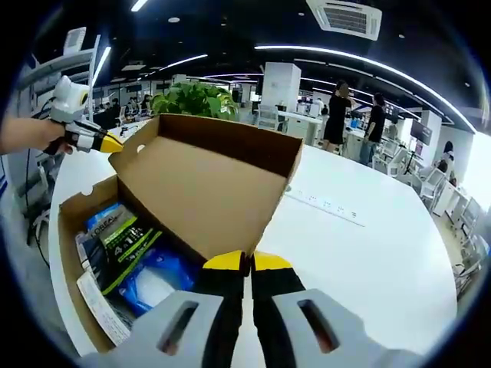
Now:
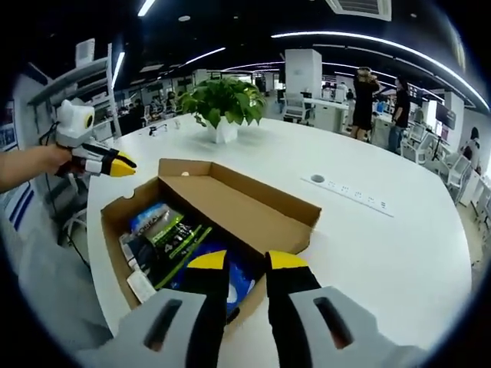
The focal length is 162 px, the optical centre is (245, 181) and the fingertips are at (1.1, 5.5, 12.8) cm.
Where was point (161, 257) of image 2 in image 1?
[111, 260]
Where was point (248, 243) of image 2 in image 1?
[193, 247]
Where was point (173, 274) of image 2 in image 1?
[122, 279]
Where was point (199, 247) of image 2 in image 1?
[149, 251]
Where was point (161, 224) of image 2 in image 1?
[115, 225]
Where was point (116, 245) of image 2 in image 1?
[72, 245]
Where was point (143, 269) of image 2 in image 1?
[94, 272]
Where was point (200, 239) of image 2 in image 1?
[149, 243]
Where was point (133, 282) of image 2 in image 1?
[82, 285]
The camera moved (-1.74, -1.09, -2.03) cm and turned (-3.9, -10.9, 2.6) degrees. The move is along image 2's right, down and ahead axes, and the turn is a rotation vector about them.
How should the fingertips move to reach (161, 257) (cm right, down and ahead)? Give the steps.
Match in image 1: (111, 260)
Lens distortion: too large to triangulate
Estimated depth: about 18.5 cm
Right of the camera: about -11.8 cm
Down from the camera: about 10.6 cm
Offset = (right, down, depth) - fingertips = (-11.8, 10.6, 18.5) - (1.1, 5.5, 12.8) = (-12.9, 5.1, 5.7) cm
Between the fingers? no
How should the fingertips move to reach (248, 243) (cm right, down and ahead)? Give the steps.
Match in image 1: (193, 247)
Lens distortion: too large to triangulate
Estimated depth: about 17.3 cm
Right of the camera: about 0.3 cm
Down from the camera: about 7.0 cm
Offset = (right, down, depth) - fingertips = (0.3, 7.0, 17.3) - (1.1, 5.5, 12.8) = (-0.8, 1.5, 4.5) cm
Between the fingers? no
